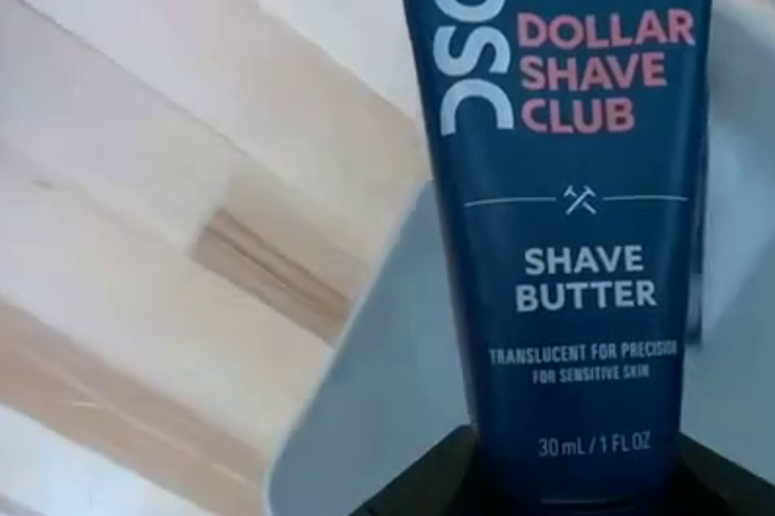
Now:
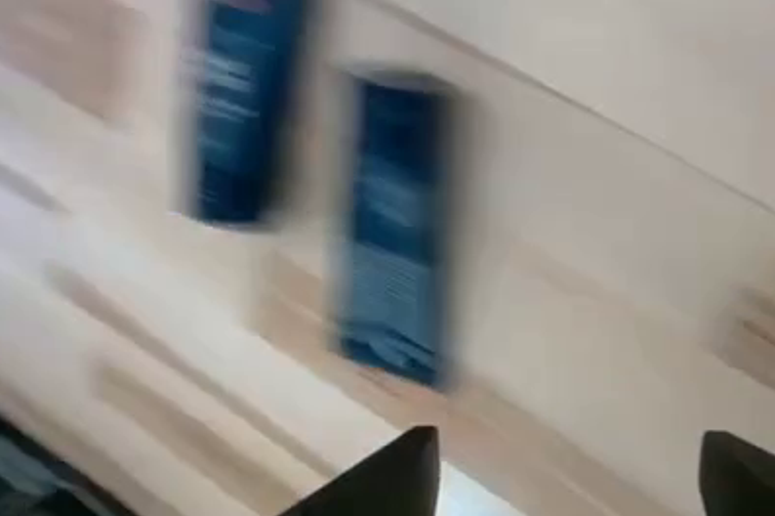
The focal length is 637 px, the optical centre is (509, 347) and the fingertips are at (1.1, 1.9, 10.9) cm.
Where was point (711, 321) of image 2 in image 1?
[195, 236]
